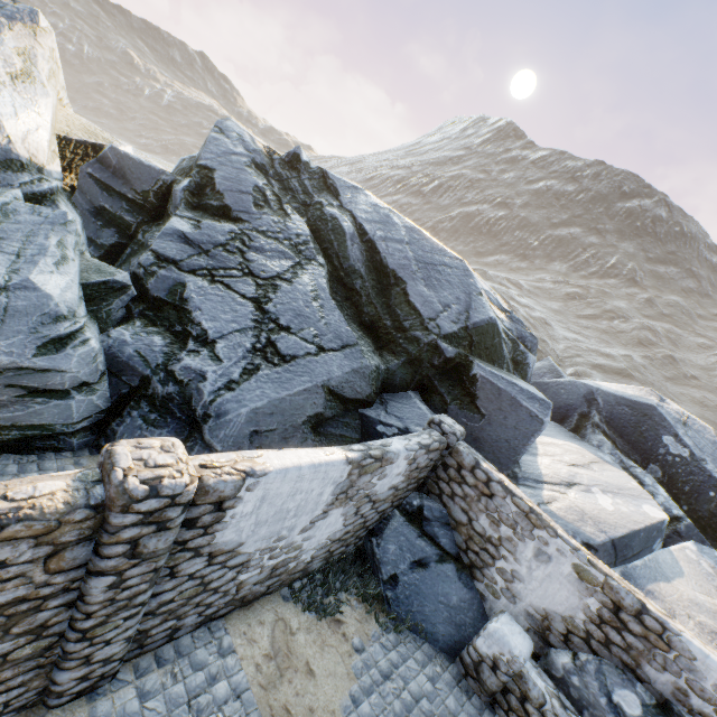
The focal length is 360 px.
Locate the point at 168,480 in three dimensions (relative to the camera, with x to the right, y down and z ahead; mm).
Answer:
(-1725, 1104, 3256)

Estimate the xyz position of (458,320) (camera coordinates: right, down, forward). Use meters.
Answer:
(2.98, -1.12, 10.66)

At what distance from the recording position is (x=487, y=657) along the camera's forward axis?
6199mm

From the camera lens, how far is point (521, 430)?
9438 millimetres

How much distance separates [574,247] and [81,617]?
81.8m

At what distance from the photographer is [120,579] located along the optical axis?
3.45m

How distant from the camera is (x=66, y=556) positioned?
3.06m

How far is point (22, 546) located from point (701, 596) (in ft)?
39.0

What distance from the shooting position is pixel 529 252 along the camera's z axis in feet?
224

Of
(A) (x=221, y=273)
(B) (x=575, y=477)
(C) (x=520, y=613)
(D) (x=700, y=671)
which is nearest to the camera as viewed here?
(D) (x=700, y=671)

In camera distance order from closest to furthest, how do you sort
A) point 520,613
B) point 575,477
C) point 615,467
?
point 520,613 → point 575,477 → point 615,467

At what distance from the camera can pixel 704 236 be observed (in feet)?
235

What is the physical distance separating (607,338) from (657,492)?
39648mm

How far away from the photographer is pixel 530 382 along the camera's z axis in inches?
579

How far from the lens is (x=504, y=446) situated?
9.59 m

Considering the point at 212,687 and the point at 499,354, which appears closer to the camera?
the point at 212,687

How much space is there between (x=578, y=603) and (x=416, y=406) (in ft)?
16.7

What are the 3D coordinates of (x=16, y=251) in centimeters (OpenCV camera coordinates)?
(-583, -182, 611)

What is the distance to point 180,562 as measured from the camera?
4.11 metres

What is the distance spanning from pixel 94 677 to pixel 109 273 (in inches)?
290

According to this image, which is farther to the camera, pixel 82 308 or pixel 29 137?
pixel 29 137

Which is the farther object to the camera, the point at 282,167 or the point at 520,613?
the point at 282,167

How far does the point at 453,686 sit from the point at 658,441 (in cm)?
1160
